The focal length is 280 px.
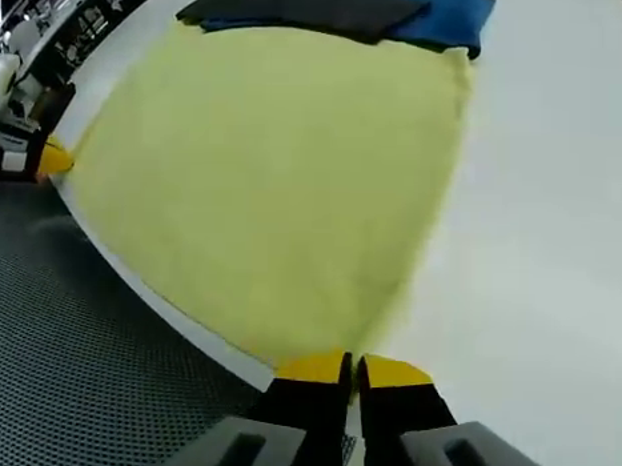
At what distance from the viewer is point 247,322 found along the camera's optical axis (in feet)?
0.46

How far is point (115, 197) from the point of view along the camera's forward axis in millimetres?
189

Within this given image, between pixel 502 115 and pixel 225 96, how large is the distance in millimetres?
200

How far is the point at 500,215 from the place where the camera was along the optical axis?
125 mm

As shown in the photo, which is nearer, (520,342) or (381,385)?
(381,385)

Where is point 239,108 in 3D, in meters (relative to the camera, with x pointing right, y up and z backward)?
(-0.054, 0.088, -0.182)

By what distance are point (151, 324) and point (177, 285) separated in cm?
3.6

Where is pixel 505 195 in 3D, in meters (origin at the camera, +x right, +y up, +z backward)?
(0.107, 0.021, -0.128)

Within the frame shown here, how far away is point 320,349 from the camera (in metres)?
0.13

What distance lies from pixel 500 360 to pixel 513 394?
0.075 feet

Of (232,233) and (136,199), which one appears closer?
(232,233)

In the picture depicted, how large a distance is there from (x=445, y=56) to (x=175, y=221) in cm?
22.5

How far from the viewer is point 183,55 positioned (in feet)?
0.75

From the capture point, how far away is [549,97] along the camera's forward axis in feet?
0.45

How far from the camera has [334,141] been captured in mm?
157

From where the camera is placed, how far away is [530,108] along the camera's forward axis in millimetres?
139

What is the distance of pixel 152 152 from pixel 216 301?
13.2cm

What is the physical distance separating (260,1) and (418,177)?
0.27 m

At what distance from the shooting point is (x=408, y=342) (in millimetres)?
119

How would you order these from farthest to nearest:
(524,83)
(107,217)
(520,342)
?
1. (107,217)
2. (524,83)
3. (520,342)

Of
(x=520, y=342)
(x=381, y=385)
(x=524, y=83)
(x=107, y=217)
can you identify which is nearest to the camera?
(x=381, y=385)

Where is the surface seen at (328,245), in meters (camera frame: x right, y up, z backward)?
(0.009, -0.006, -0.141)

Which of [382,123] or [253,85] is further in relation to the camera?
[253,85]
